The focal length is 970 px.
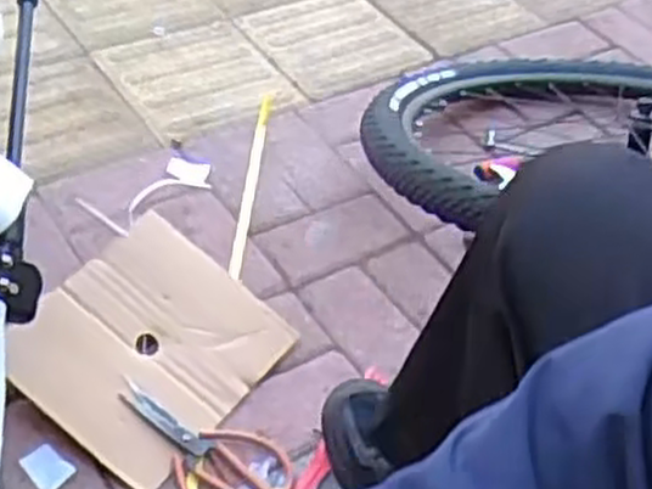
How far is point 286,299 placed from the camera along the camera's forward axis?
1.131 metres

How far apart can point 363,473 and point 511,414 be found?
52.2 cm

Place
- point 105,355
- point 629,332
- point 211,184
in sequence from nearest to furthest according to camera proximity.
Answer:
point 629,332, point 105,355, point 211,184

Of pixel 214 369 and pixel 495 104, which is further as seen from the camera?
pixel 495 104

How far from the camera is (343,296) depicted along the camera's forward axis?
114.4 centimetres

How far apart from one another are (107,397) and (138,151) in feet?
1.326

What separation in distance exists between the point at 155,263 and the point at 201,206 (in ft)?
0.547

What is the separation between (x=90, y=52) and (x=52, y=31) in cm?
8.0

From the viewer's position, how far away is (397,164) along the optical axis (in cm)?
106.0

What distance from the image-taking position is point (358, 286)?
3.800 feet

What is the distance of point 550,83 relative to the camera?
140.6 cm

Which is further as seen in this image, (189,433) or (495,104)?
(495,104)

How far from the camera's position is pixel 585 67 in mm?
1442

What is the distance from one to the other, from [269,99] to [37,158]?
13.34 inches

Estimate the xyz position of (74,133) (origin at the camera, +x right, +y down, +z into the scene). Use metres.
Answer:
(-0.335, -0.149, 1.282)

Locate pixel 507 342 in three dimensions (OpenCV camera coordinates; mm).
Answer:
(104, 56, 555)

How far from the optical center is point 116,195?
1212mm

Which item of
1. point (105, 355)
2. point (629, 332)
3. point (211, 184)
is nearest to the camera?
point (629, 332)

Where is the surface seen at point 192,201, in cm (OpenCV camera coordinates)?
(-17.0, -5.5, 122.6)

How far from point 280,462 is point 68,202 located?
0.437 metres

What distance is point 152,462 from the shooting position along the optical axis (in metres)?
0.948

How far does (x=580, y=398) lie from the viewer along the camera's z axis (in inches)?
14.54

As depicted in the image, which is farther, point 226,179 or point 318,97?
point 318,97
